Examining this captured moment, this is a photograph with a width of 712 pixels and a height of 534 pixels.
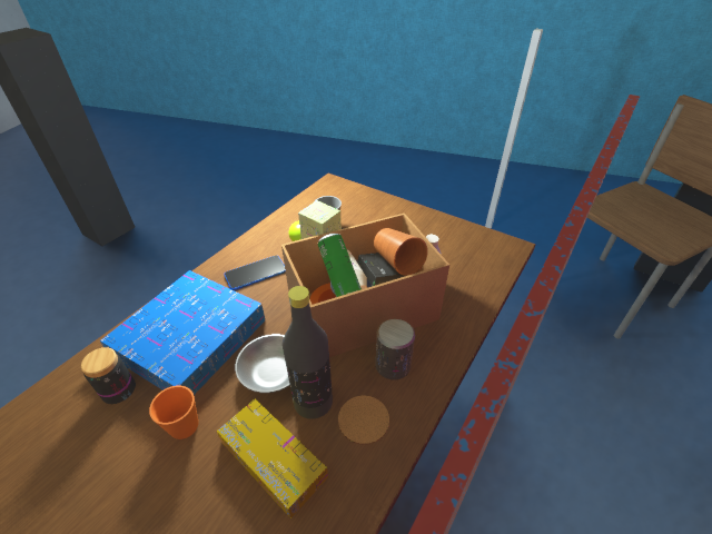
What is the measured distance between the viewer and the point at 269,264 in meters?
1.118

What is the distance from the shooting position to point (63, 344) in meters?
1.851

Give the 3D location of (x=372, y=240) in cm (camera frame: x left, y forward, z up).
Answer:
(-3.8, 101.6, 6.2)

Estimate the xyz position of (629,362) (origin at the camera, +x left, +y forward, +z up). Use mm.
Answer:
(-1134, 1767, -395)

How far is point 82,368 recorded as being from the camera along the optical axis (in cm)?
76.5

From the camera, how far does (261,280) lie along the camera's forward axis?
42.55 inches

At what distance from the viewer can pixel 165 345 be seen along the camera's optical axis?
33.96 inches

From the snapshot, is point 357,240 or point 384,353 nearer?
point 384,353

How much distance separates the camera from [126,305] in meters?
2.020

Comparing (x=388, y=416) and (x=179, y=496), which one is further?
(x=388, y=416)

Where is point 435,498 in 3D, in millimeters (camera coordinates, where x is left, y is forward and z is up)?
(-57, 306, -167)

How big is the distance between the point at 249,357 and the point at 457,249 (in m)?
0.622

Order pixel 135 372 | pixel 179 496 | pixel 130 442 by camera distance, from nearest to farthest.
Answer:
pixel 179 496 → pixel 130 442 → pixel 135 372

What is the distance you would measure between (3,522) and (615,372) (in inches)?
76.00

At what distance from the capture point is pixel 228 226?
2480mm

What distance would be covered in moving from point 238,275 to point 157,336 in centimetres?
26.5

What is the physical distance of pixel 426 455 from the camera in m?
1.484

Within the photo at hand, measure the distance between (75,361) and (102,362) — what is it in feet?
0.621

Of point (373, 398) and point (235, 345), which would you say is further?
point (235, 345)

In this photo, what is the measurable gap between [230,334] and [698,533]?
1.530 metres

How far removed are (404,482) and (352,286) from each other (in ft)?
1.172

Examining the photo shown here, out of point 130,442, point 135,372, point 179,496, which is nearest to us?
point 179,496

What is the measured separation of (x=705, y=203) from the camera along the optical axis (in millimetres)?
1840
